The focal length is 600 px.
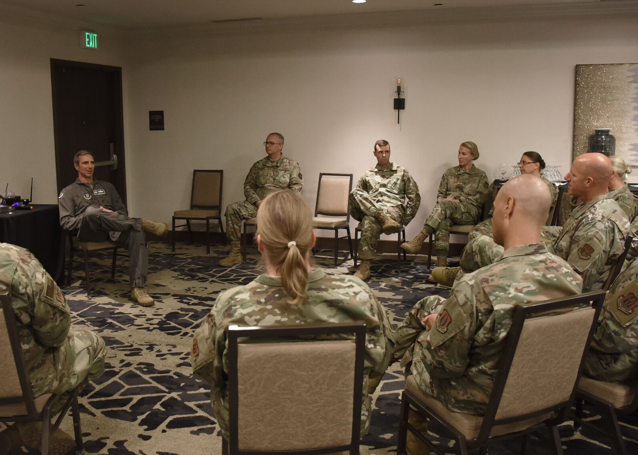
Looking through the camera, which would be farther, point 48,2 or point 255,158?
point 255,158

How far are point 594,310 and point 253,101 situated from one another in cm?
593

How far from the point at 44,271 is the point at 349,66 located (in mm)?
5272

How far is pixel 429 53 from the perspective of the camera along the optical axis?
22.0 feet

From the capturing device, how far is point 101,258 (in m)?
6.56

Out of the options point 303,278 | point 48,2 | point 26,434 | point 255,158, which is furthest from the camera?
point 255,158

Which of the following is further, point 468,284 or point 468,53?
point 468,53

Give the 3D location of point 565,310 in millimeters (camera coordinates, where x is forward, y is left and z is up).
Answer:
(1946, -800, -269)

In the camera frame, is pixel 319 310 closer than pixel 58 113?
Yes

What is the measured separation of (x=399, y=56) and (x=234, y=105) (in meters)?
2.09

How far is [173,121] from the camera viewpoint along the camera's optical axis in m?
7.66

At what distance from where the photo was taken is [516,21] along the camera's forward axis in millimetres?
6413

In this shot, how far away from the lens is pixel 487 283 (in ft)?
6.26

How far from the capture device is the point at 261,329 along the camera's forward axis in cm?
160

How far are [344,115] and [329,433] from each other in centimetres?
560

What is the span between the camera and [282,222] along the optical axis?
175 centimetres

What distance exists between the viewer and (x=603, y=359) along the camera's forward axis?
2308mm

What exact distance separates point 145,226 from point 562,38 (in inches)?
184

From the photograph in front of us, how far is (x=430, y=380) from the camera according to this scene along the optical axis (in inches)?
84.7

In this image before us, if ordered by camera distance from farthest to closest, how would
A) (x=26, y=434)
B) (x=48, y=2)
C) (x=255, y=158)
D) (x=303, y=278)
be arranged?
(x=255, y=158)
(x=48, y=2)
(x=26, y=434)
(x=303, y=278)

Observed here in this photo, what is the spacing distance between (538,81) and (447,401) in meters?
5.25

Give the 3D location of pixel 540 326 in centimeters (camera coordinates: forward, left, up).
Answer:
(182, -67, -30)

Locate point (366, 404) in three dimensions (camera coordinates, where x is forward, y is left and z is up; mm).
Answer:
(1955, -154, -579)
